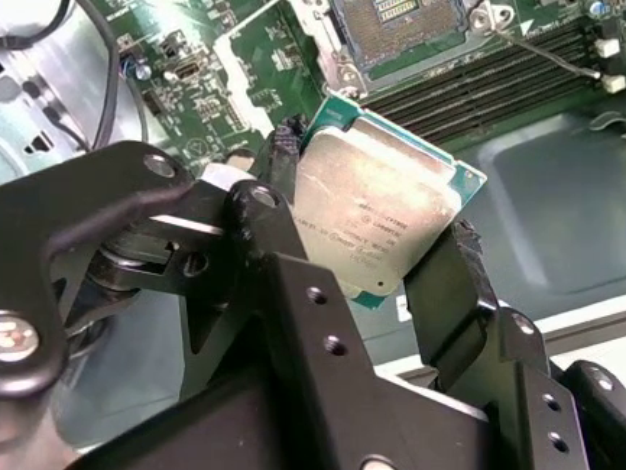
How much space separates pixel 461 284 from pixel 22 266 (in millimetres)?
92

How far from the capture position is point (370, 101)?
1.020 feet

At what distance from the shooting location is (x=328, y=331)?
0.083 m

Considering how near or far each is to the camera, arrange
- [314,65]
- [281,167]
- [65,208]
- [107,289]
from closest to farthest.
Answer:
[65,208]
[107,289]
[281,167]
[314,65]

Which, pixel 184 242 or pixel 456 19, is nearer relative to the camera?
pixel 184 242

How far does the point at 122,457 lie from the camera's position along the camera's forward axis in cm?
6.1

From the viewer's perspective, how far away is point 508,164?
11.95 inches

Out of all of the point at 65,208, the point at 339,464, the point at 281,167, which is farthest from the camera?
the point at 281,167

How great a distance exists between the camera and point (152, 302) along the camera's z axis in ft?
1.141

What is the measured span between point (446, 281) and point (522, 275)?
0.110m

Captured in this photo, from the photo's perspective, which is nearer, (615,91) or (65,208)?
(65,208)

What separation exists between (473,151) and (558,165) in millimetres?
52

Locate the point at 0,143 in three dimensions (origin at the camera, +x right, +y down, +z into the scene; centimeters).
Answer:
(-13.1, -3.8, 24.2)

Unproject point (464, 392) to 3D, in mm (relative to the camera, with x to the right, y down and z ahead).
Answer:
(29, 30, 108)

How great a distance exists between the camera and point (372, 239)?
149mm

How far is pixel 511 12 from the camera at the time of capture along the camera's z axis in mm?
278

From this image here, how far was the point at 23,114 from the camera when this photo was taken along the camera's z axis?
0.237m

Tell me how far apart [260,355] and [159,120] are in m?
0.259

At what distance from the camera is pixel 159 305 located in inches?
13.39

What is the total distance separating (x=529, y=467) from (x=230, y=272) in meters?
0.065

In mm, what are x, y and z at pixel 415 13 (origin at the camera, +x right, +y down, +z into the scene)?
(51, -109, 281)

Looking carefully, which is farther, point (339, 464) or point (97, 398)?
point (97, 398)

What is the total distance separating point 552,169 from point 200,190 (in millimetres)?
220
